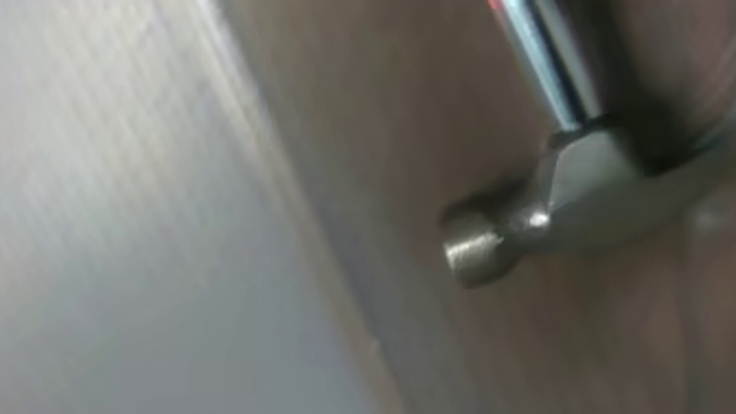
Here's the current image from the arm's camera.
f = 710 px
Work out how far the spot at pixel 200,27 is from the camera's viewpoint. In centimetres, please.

14.7 centimetres

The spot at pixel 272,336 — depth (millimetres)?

172 millimetres

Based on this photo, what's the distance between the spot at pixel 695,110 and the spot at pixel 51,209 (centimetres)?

14.5 centimetres

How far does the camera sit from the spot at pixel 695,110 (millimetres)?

130 millimetres

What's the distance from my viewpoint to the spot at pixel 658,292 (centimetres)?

14.4 centimetres

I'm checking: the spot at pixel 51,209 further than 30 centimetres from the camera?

No

